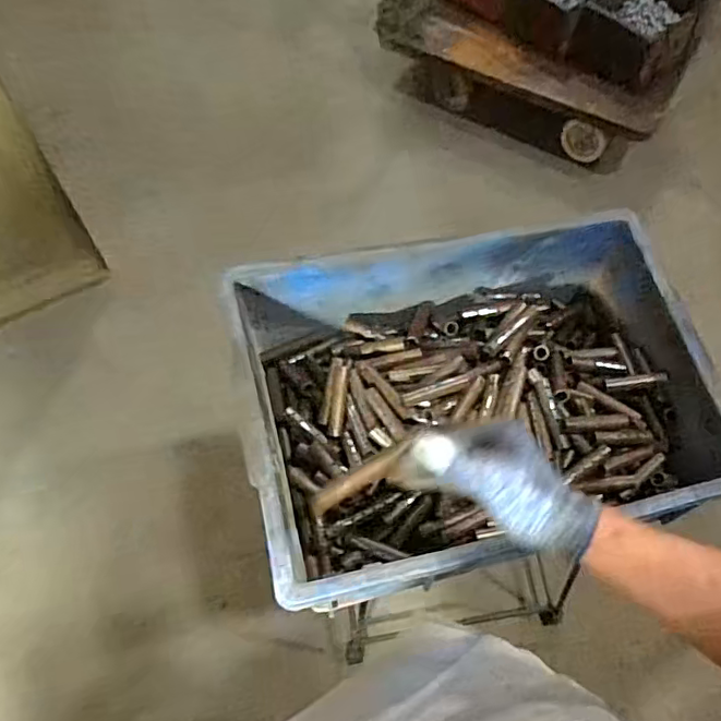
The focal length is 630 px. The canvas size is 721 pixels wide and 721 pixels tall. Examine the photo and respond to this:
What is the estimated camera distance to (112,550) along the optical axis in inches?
56.53

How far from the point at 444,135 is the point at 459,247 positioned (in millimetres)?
1563

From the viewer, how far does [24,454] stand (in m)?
1.734

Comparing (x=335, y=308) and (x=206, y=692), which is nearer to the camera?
(x=335, y=308)

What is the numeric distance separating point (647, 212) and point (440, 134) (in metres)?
0.724

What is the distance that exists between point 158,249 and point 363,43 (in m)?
1.092

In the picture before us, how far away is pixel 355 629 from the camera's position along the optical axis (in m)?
1.277

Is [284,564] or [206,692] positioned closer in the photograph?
[284,564]

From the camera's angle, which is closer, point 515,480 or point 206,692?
point 515,480

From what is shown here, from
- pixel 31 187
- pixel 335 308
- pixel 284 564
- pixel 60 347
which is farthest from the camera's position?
pixel 60 347

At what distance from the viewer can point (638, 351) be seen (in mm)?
720

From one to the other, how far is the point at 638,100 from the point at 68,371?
1788mm

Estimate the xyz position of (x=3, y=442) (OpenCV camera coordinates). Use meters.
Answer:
(-0.872, 0.219, 1.728)

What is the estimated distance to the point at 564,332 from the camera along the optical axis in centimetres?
81.5

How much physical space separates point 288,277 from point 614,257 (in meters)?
0.417

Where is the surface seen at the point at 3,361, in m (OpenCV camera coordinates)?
(-0.886, 0.020, 1.790)

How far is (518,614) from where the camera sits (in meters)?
1.303

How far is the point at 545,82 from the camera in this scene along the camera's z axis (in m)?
2.035

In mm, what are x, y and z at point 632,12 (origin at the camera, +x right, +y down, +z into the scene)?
(839, -1050, 1981)

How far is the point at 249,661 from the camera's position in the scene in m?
1.329

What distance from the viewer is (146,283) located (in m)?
2.034

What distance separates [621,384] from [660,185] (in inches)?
63.09

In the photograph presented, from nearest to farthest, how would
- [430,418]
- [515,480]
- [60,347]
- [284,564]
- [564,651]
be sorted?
[515,480] < [284,564] < [430,418] < [564,651] < [60,347]
